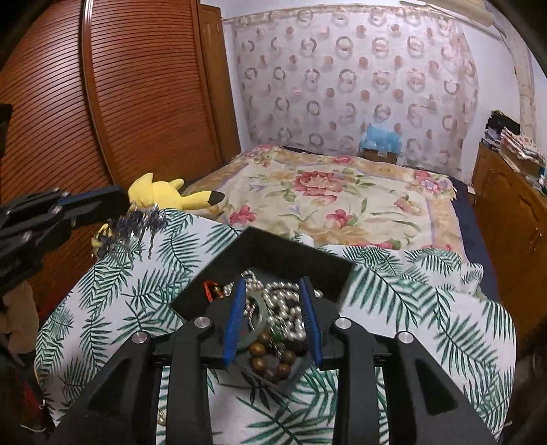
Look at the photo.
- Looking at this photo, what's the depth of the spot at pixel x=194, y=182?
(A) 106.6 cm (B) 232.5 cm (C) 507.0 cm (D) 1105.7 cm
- A
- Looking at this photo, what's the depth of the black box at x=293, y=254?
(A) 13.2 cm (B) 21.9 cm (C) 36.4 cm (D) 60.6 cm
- B
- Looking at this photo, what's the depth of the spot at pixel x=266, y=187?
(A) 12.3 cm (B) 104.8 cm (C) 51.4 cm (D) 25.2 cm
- B
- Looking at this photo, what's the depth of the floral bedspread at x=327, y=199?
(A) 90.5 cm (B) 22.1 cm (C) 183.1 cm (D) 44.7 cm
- A
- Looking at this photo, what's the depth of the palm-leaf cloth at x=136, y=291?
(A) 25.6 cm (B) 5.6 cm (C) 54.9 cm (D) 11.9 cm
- A
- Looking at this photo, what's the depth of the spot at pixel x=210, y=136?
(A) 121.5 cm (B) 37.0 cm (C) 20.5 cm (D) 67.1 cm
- A
